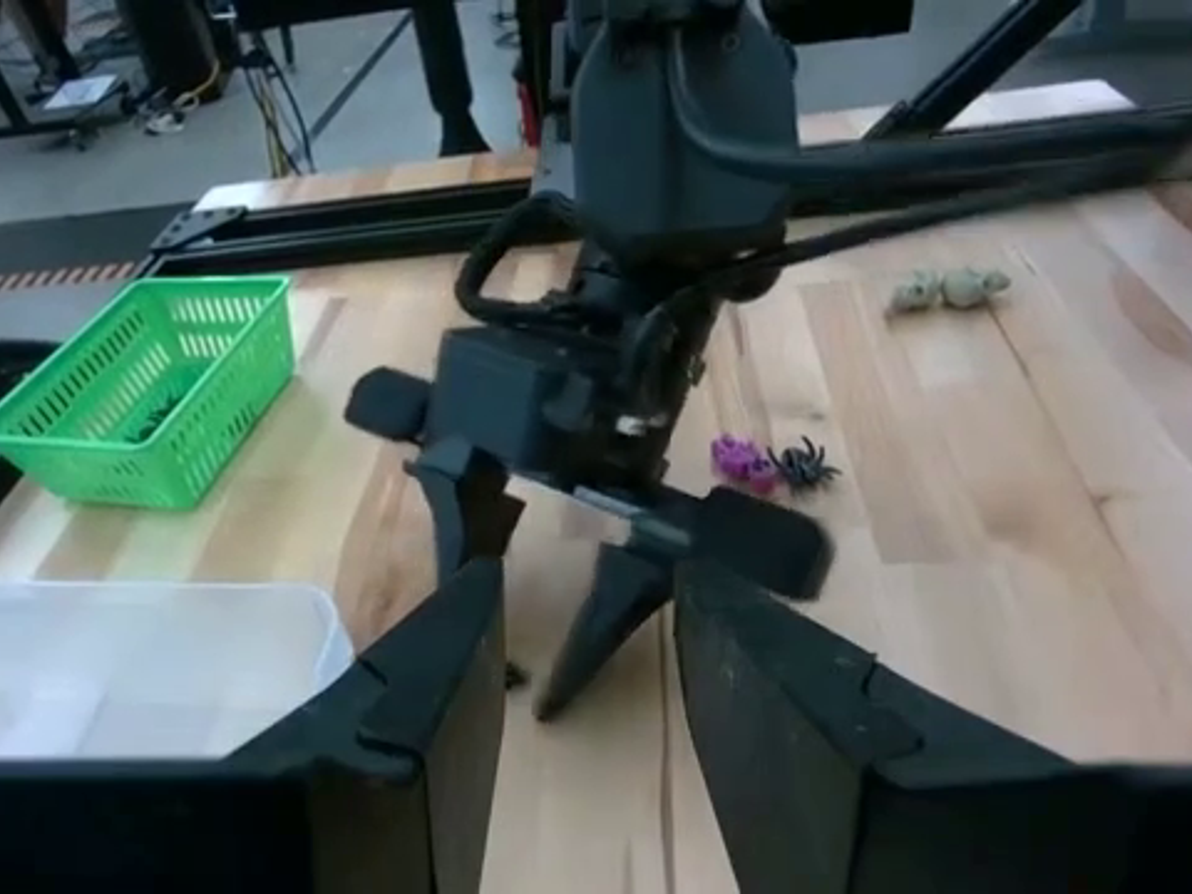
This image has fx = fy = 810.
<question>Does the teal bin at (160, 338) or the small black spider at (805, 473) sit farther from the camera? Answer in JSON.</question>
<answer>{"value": "teal bin"}</answer>
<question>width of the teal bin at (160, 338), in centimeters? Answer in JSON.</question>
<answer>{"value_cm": 16.5}</answer>
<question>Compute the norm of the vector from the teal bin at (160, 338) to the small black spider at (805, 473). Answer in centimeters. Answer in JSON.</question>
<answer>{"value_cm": 39.4}</answer>
